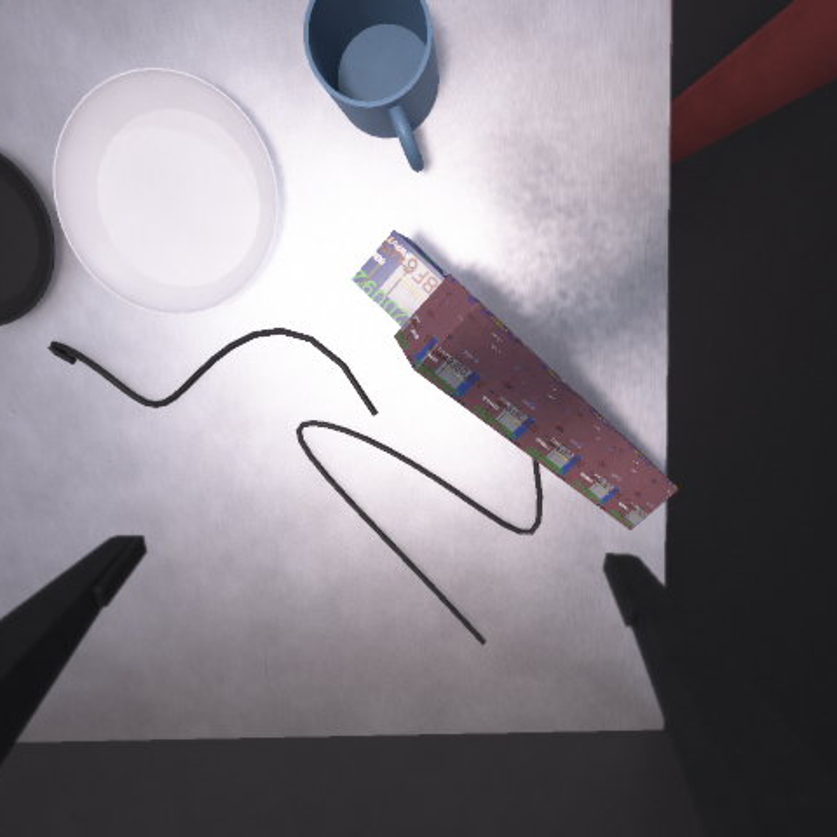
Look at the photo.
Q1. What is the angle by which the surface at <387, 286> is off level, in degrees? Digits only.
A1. 0

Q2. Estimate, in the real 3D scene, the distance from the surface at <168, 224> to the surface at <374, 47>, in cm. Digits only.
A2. 21.2

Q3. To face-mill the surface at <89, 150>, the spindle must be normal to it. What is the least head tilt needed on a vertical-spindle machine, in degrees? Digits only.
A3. 39

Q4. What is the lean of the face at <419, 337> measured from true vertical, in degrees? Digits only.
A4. 30

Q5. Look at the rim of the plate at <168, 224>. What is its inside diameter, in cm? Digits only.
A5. 17.6

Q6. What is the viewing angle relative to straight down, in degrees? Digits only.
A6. 15

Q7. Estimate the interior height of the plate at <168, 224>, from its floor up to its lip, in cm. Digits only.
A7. 2.1

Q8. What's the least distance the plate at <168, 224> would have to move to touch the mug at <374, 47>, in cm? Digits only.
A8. 6.2

